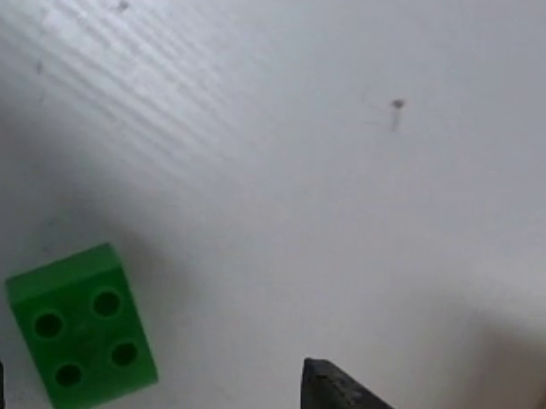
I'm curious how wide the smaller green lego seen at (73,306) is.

3.0 cm

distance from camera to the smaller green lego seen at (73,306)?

18.5 cm

